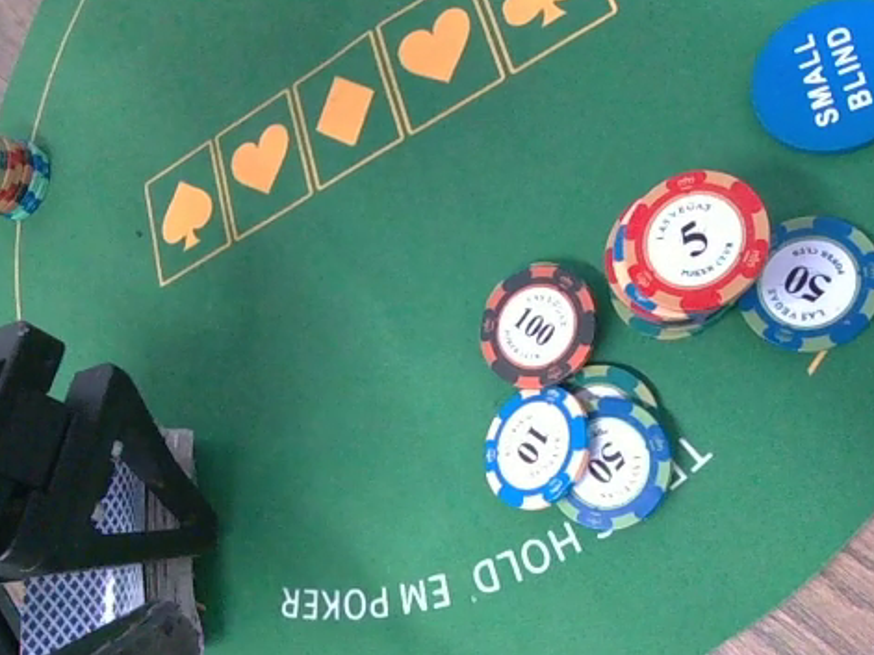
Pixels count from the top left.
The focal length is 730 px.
For a 30 mm opening, is the card seen at (438, 43) narrow enough? (yes/no)
Answer:
no
